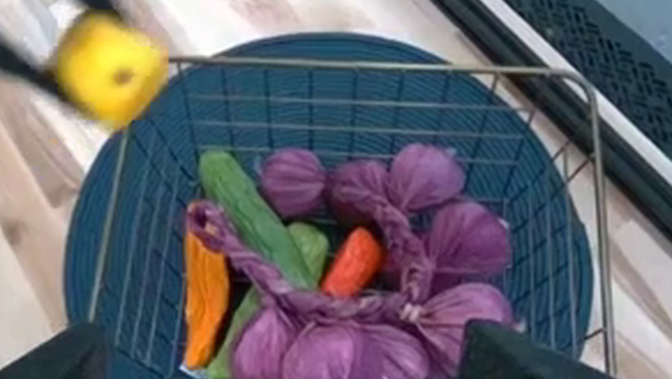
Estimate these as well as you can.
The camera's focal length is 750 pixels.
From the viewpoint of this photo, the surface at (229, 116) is 60.6 cm away.
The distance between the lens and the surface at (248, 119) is 60.5 cm.
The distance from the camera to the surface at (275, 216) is 52.5 cm.
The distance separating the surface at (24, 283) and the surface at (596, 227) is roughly 42.7 cm.
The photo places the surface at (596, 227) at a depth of 57.0 cm.
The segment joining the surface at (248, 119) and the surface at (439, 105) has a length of 15.2 cm.
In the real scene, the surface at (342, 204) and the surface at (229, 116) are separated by 13.9 cm, point to point.
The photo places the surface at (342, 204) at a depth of 52.7 cm.
